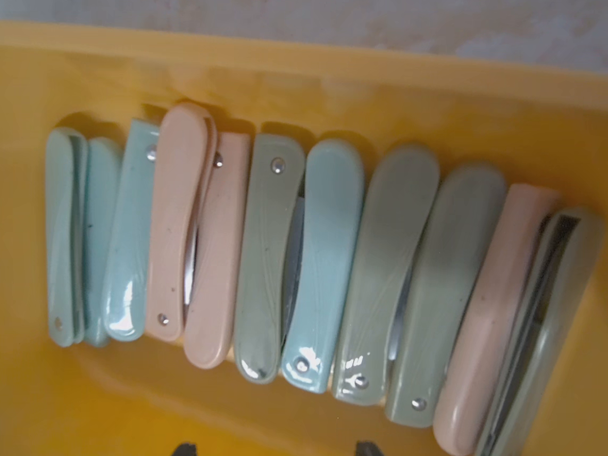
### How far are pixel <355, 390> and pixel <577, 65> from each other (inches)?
Looks like 5.2in.

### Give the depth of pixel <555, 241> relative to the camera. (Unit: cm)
About 12.0cm.

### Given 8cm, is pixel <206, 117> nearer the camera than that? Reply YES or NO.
NO

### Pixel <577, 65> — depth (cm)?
12.3cm.

